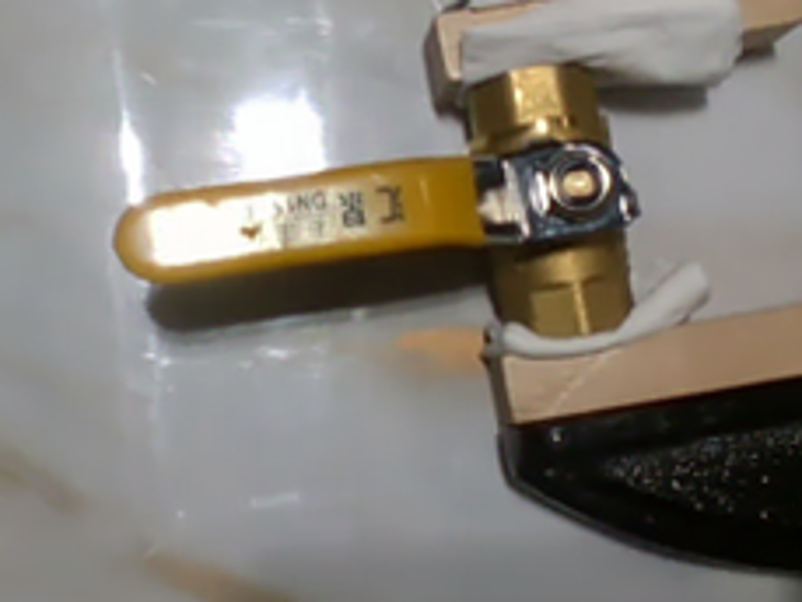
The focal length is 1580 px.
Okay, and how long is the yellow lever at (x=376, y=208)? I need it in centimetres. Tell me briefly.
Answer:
The span of the yellow lever at (x=376, y=208) along its longest direction is 6.6 centimetres.
